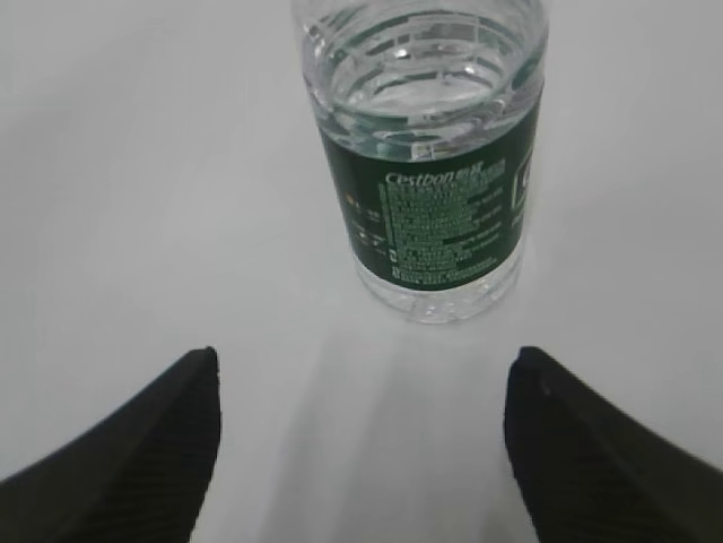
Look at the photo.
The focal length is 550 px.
Gripper needs to go left or right to reach the bottle at 435,192?
Answer:
right
In its own camera frame, must the tool tip rise or drop to point straight at the bottle at 435,192?
Answer:
up
By how much should the gripper move forward to bring its tips level with the bottle at 435,192? I need it in centimeters. A rough figure will do.
Answer:
3
